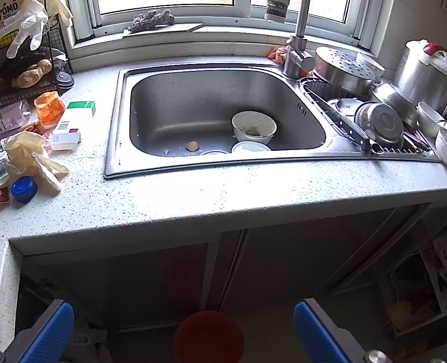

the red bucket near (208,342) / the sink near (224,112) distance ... 719 millimeters
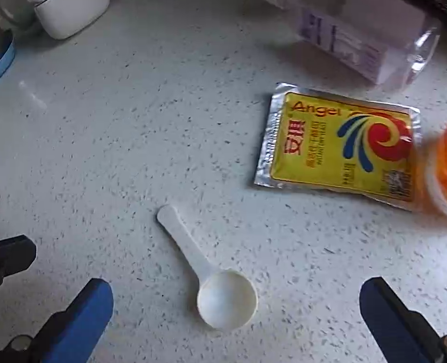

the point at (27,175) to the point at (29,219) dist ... 43 millimeters
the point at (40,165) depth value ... 212 millimeters
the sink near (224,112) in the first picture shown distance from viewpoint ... 751 millimeters
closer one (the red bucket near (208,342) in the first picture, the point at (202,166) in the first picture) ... the point at (202,166) in the first picture
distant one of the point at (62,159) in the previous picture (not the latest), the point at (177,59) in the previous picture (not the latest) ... the point at (177,59) in the previous picture (not the latest)
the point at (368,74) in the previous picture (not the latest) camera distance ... 657 millimeters
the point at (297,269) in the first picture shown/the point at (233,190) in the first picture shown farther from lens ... the point at (297,269) in the first picture shown
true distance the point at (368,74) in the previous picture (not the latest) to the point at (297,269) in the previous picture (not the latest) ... 610 millimeters
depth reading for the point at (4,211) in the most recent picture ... 206 millimeters
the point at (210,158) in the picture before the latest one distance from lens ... 394 millimeters
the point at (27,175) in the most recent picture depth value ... 212 millimeters
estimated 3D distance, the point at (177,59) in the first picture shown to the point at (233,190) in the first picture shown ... 503 millimeters
